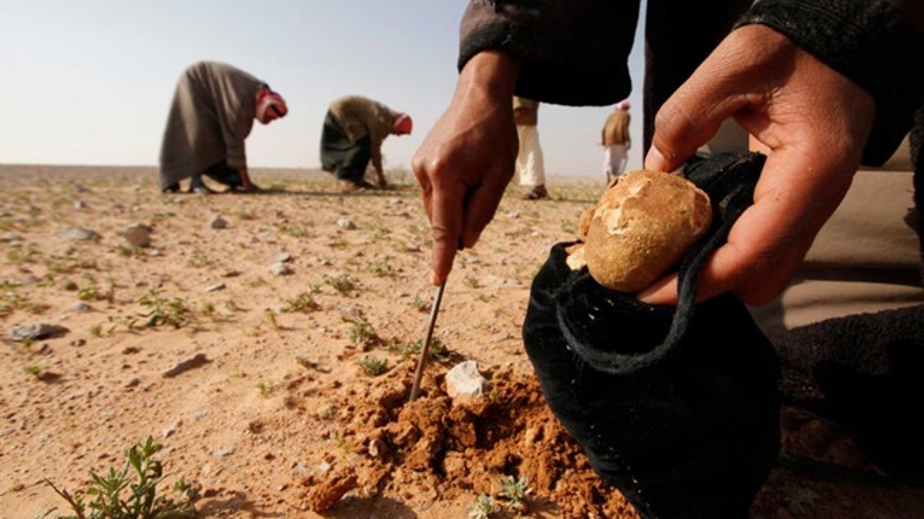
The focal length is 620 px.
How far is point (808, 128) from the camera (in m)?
0.667
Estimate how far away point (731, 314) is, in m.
0.776
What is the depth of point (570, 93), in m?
1.094
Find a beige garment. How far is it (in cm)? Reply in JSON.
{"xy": [208, 120], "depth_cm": 456.0}
